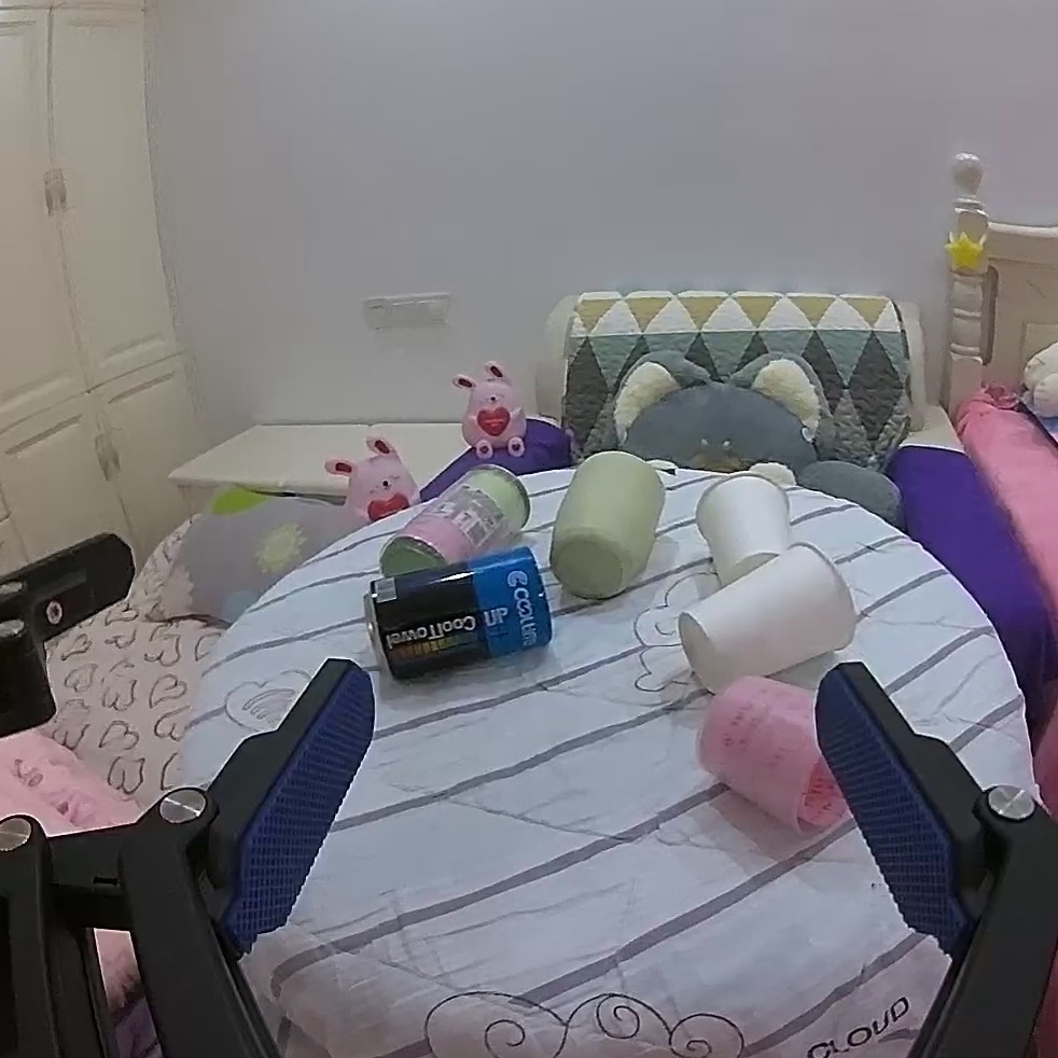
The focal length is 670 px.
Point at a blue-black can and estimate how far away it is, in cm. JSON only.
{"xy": [474, 611], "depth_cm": 38.6}
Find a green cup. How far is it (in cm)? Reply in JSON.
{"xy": [606, 523], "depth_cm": 45.7}
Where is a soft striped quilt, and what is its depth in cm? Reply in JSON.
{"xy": [546, 942], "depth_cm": 22.6}
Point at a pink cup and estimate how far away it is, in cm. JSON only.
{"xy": [755, 737], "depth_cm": 27.0}
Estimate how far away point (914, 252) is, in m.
1.140
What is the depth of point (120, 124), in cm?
142.5
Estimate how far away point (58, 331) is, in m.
1.390
